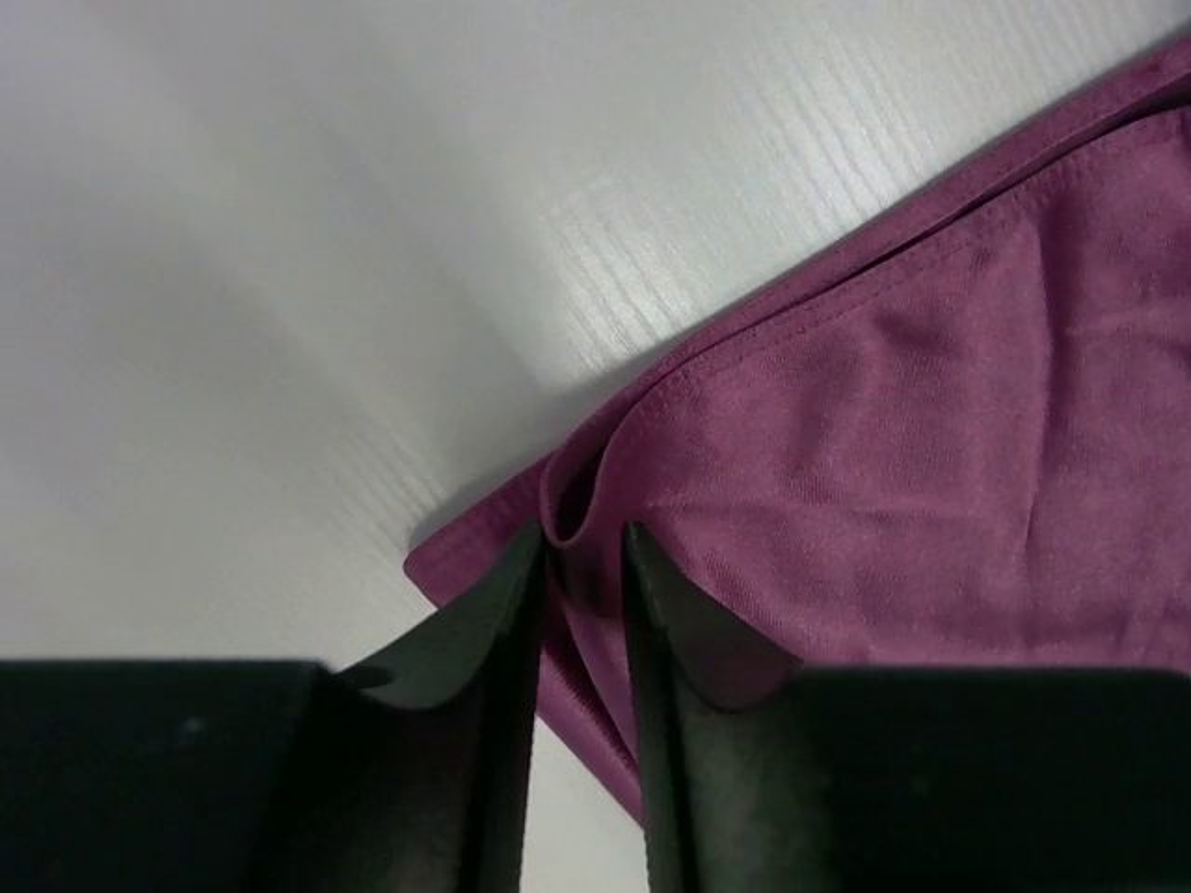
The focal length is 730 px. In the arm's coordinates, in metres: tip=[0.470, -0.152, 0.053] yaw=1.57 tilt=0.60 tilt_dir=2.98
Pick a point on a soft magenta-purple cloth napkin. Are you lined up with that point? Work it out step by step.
Soft magenta-purple cloth napkin: at (920, 456)
Spot straight below the gripper: (569, 495)
Error right in the image ≈ 0.091 m
Error up in the image ≈ 0.005 m
Image right, in the arm's axes = (cos(yaw), sin(yaw)) = (cos(1.57), sin(1.57)) = (0.001, 1.000)
Image up, in the arm's axes = (-sin(yaw), cos(yaw)) = (-1.000, 0.001)
Move = error right · image right + error up · image up = 0.091 · (0.001, 1.000) + 0.005 · (-1.000, 0.001) = (-0.005, 0.091) m
Goal = tip + move = (0.470, -0.152) + (-0.005, 0.091) = (0.465, -0.061) m
Distance to move = √((-0.005)² + 0.091²) = 0.091 m
Lined up (within 0.02 m)? 0.091 ≥ 0.02, so no
